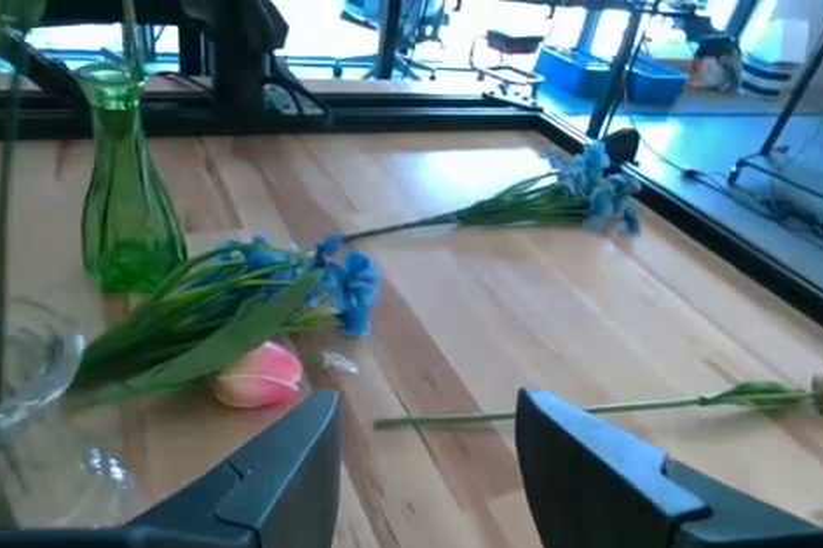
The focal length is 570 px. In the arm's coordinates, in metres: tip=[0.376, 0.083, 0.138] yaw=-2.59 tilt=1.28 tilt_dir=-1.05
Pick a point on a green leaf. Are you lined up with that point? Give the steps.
Green leaf: at (258, 321)
Where the gripper would land if it went straight down: below the picture
Gap right in the picture ≈ -0.061 m
Gap up in the picture ≈ 0.139 m
Picture right, in the arm's axes = (cos(yaw), sin(yaw)) = (cos(-2.59), sin(-2.59)) = (-0.852, -0.524)
Picture up, in the arm's axes = (-sin(yaw), cos(yaw)) = (0.524, -0.852)
Move = gap right * picture right + gap up * picture up = -0.061 * (-0.852, -0.524) + 0.139 * (0.524, -0.852) = (0.125, -0.086) m
Target = tip + move = (0.376, 0.083) + (0.125, -0.086) = (0.501, -0.003) m
Distance to move = sqrt(0.125^2 + (-0.086)^2) = 0.152 m
Lined up (within 0.02 m)? 0.152 >= 0.02, so no
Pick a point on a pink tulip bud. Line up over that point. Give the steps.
Pink tulip bud: at (258, 383)
Where the gripper would land if it went straight down: below the picture
Gap right in the picture ≈ -0.060 m
Gap up in the picture ≈ 0.131 m
Picture right, in the arm's axes = (cos(yaw), sin(yaw)) = (cos(-2.59), sin(-2.59)) = (-0.852, -0.524)
Picture up, in the arm's axes = (-sin(yaw), cos(yaw)) = (0.524, -0.852)
Move = gap right * picture right + gap up * picture up = -0.060 * (-0.852, -0.524) + 0.131 * (0.524, -0.852) = (0.120, -0.080) m
Target = tip + move = (0.376, 0.083) + (0.120, -0.080) = (0.496, 0.003) m
Distance to move = sqrt(0.120^2 + (-0.080)^2) = 0.144 m
Already lined up (within 0.02 m)? 0.144 >= 0.02, so no
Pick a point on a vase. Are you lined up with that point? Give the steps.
Vase: at (135, 245)
Where the gripper would land if it went straight down: below the picture
Gap right in the picture ≈ -0.153 m
Gap up in the picture ≈ 0.225 m
Picture right, in the arm's axes = (cos(yaw), sin(yaw)) = (cos(-2.59), sin(-2.59)) = (-0.852, -0.524)
Picture up, in the arm's axes = (-sin(yaw), cos(yaw)) = (0.524, -0.852)
Move = gap right * picture right + gap up * picture up = -0.153 * (-0.852, -0.524) + 0.225 * (0.524, -0.852) = (0.248, -0.112) m
Target = tip + move = (0.376, 0.083) + (0.248, -0.112) = (0.624, -0.029) m
Distance to move = sqrt(0.248^2 + (-0.112)^2) = 0.272 m
Lined up (within 0.02 m)? 0.272 >= 0.02, so no
